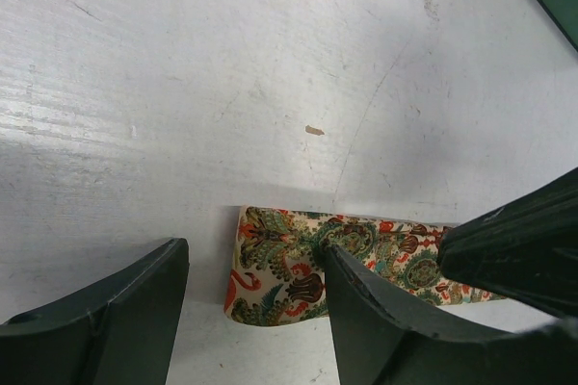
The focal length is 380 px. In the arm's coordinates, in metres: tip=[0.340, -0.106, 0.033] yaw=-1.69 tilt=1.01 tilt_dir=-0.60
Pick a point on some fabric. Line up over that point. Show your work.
Fabric: at (276, 285)
Where the gripper would land: (248, 249)
Gap right in the image ≈ 0.013 m
Gap up in the image ≈ -0.017 m
Image right, in the arm's axes = (cos(yaw), sin(yaw)) = (cos(-1.69), sin(-1.69)) = (-0.119, -0.993)
Image up, in the arm's axes = (-sin(yaw), cos(yaw)) = (0.993, -0.119)
Move = gap right * image right + gap up * image up = 0.013 * (-0.119, -0.993) + (-0.017) * (0.993, -0.119) = (-0.018, -0.011) m
New position = tip + move = (0.340, -0.106) + (-0.018, -0.011) = (0.322, -0.117) m
Length of the move = sqrt((-0.018)^2 + (-0.011)^2) = 0.021 m
Already lined up (within 0.02 m)? 0.021 >= 0.02, so no
